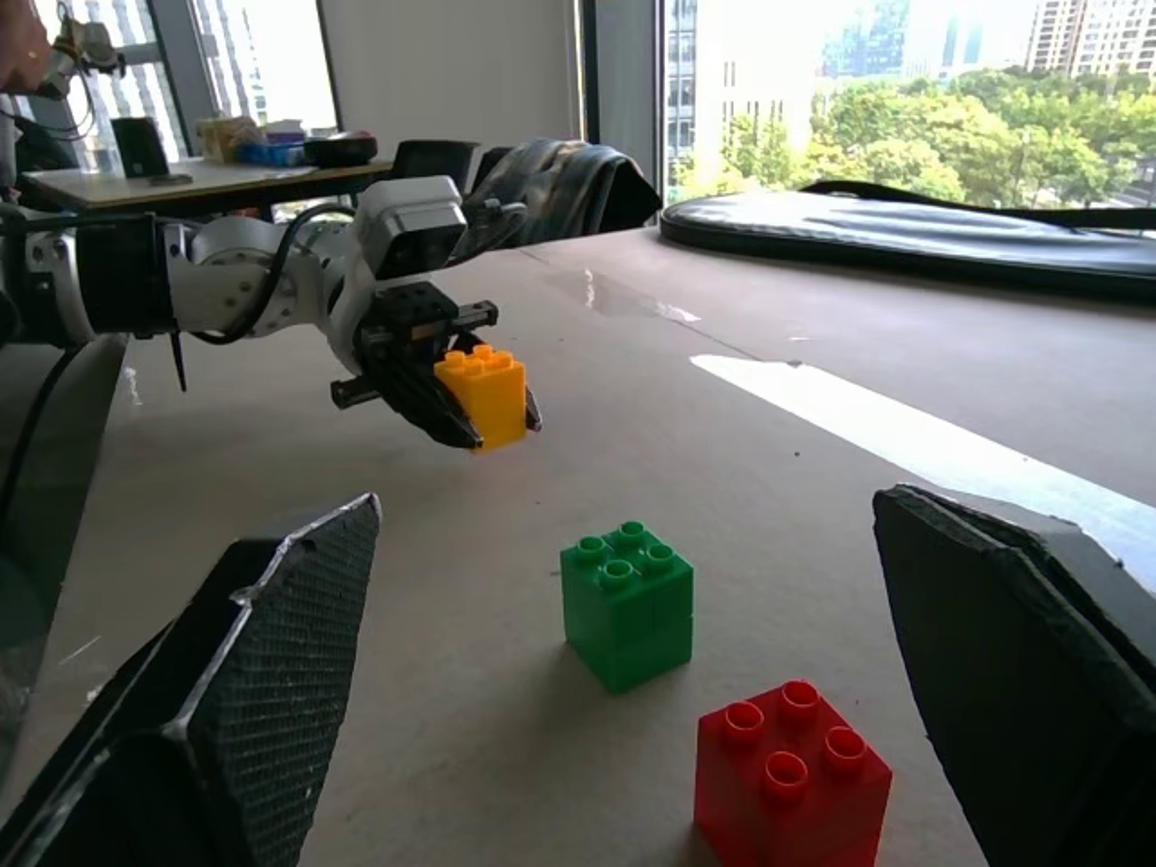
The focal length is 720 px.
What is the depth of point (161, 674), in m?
0.061
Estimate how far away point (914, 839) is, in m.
0.174
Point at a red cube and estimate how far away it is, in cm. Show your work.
Position in the image: (788, 777)
Edge pixels: (698, 773), (891, 773)
Apparent size = 891 - 698 = 193 px
Real size ≈ 4.4 cm
Distance from the camera = focal length * real size / apparent size = 720 * 4.4 / 193 = 16.4 cm
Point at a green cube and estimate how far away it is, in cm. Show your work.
Position in the image: (625, 602)
Edge pixels: (623, 523), (634, 687)
Apparent size = sqrt((634 - 623)^2 + (687 - 523)^2) = 164 px
Real size ≈ 5.2 cm
Distance from the camera = focal length * real size / apparent size = 720 * 5.2 / 164 = 22.8 cm
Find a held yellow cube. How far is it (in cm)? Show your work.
Position in the image: (484, 392)
Edge pixels: (470, 352), (517, 440)
Apparent size = sqrt((517 - 470)^2 + (440 - 352)^2) = 100 px
Real size ≈ 5.1 cm
Distance from the camera = focal length * real size / apparent size = 720 * 5.1 / 100 = 36.7 cm
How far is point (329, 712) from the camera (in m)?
0.082
